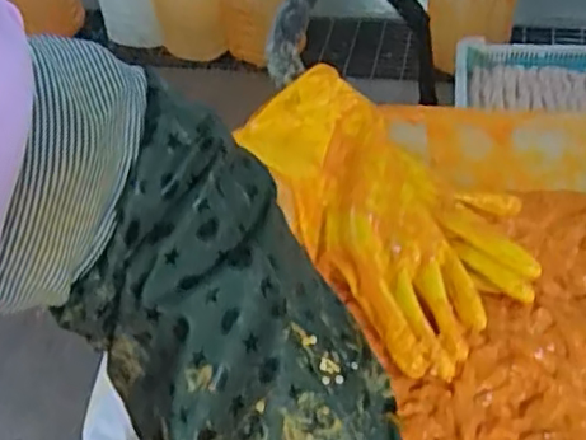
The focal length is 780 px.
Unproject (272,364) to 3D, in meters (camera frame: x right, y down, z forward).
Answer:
(-0.008, 0.058, 0.315)

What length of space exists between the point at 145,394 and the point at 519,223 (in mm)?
514

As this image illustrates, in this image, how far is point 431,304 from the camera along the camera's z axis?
64.6cm

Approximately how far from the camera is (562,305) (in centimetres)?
68.4

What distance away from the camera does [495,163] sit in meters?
0.80

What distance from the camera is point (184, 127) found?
335 mm

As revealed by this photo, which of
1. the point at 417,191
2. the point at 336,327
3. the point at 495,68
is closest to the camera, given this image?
the point at 336,327

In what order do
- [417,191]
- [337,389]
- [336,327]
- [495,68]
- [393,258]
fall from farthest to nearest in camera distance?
[495,68]
[417,191]
[393,258]
[336,327]
[337,389]

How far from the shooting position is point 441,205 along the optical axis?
724 mm

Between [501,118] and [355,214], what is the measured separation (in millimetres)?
197

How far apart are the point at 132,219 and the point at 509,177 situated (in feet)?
1.82

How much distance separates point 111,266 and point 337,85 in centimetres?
49.8

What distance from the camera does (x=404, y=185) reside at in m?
0.74

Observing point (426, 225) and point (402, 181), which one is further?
point (402, 181)

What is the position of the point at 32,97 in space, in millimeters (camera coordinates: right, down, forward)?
(-100, -47, 305)

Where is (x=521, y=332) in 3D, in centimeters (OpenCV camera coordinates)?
(18.8, 9.3, 63.7)

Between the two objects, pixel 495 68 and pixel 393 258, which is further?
pixel 495 68

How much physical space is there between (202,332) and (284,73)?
65.4 centimetres

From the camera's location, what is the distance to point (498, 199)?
2.482ft

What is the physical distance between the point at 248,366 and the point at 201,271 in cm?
4.5

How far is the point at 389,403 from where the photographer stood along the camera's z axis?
34.8 centimetres

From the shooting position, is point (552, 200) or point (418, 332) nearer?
point (418, 332)

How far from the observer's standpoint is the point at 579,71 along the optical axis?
1681mm
